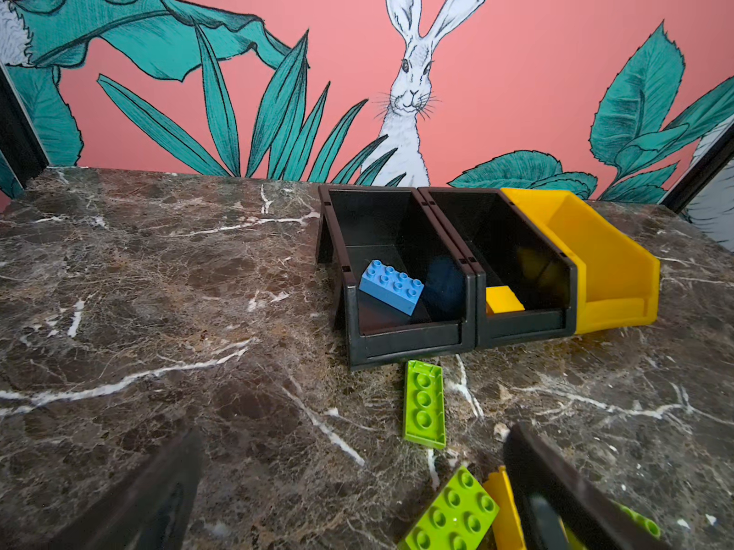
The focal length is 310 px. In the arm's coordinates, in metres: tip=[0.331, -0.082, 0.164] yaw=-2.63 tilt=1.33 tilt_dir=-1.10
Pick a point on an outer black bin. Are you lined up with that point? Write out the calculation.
Outer black bin: pixel (378, 224)
Going straight down, the gripper lands: below the image
Offset right in the image ≈ 0.058 m
Offset up in the image ≈ 0.285 m
Image right, in the arm's axes = (cos(yaw), sin(yaw)) = (cos(-2.63), sin(-2.63)) = (-0.872, -0.490)
Image up, in the arm's axes = (-sin(yaw), cos(yaw)) = (0.490, -0.872)
Move = offset right × image right + offset up × image up = 0.058 × (-0.872, -0.490) + 0.285 × (0.490, -0.872) = (0.089, -0.277) m
Goal = tip + move = (0.331, -0.082) + (0.089, -0.277) = (0.420, -0.359) m
Length of the move = √(0.089² + (-0.277)²) = 0.291 m
Lined up (within 0.02 m)? 0.291 ≥ 0.02, so no
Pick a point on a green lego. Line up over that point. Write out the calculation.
Green lego: pixel (424, 381)
Going straight down, the gripper lands: below the image
Offset right in the image ≈ 0.093 m
Offset up in the image ≈ 0.108 m
Image right, in the arm's axes = (cos(yaw), sin(yaw)) = (cos(-2.63), sin(-2.63)) = (-0.872, -0.490)
Image up, in the arm's axes = (-sin(yaw), cos(yaw)) = (0.490, -0.872)
Move = offset right × image right + offset up × image up = 0.093 × (-0.872, -0.490) + 0.108 × (0.490, -0.872) = (-0.028, -0.140) m
Goal = tip + move = (0.331, -0.082) + (-0.028, -0.140) = (0.303, -0.222) m
Length of the move = √((-0.028)² + (-0.140)²) = 0.143 m
Lined up before moving (within 0.02 m)? 0.143 ≥ 0.02, so no
